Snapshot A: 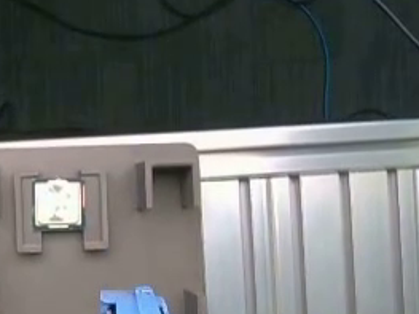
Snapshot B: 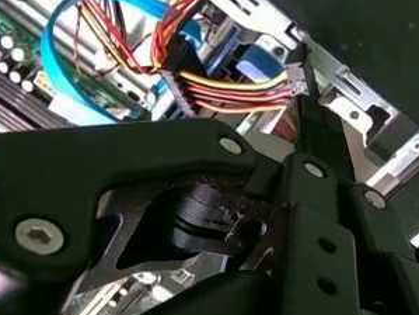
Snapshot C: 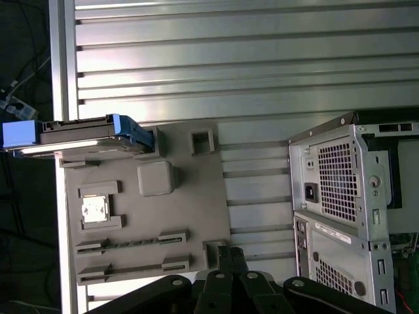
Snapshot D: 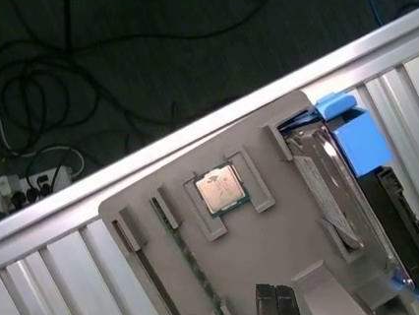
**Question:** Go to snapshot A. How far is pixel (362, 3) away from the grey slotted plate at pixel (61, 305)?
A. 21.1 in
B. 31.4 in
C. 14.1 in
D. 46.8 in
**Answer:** D

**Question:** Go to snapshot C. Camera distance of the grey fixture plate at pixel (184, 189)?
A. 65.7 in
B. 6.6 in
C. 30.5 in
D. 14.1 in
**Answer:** D

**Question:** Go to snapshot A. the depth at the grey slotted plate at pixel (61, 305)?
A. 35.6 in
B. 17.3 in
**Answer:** B

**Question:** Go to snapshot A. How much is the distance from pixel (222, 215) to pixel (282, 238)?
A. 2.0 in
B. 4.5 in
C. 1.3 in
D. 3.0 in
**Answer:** A

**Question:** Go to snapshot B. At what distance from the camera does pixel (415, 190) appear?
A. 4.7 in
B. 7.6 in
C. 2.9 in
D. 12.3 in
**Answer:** B

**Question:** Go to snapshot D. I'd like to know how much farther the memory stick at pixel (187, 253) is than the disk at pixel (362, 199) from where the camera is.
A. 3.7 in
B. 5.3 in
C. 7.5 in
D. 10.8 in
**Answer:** B

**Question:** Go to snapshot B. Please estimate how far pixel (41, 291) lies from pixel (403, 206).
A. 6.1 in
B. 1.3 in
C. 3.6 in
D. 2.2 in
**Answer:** A

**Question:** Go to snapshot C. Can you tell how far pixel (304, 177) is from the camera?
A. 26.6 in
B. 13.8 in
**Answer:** B

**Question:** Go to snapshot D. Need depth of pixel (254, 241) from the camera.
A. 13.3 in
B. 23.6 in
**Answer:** A

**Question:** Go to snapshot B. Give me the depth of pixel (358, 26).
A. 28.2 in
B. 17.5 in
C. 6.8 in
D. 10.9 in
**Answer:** C

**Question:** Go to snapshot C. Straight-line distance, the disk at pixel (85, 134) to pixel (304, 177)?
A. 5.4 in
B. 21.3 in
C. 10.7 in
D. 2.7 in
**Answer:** C

